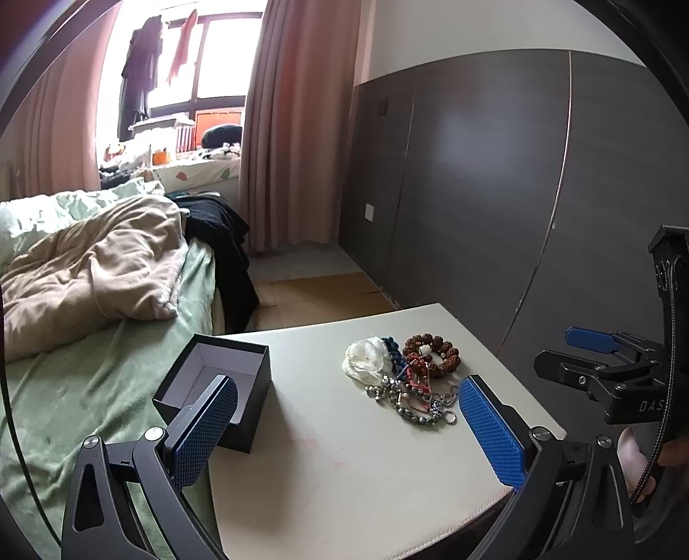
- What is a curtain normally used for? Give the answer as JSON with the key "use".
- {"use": "Covering a window to block light and give privacy"}
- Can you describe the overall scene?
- This is a bedroom with a rumpled bed on the left, a bright window with curtains at the back and dark panels along the right wall. In front is a white table holding an open box and a pile of beaded bracelets, with gripper jaws with blue pads reaching in from below.
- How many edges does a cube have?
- A cube has 12 edges.
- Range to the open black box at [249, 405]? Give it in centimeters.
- 23.4 cm
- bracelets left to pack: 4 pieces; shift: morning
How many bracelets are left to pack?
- There are 4 pieces left to pack.
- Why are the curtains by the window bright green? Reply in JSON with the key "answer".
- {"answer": "The curtains are not bright green; they are a pinkish colour."}
